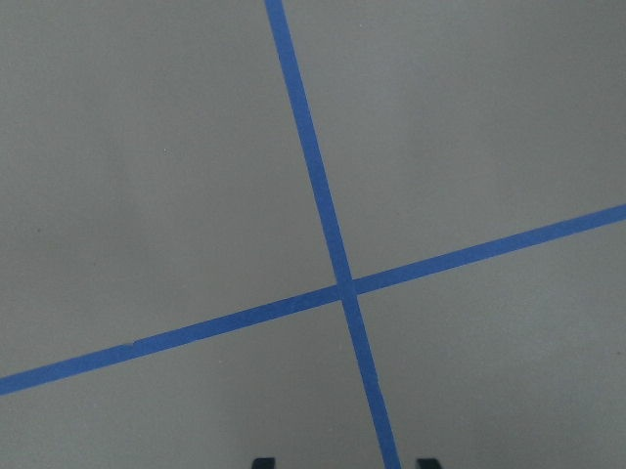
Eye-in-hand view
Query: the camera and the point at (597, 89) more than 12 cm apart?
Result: Yes.
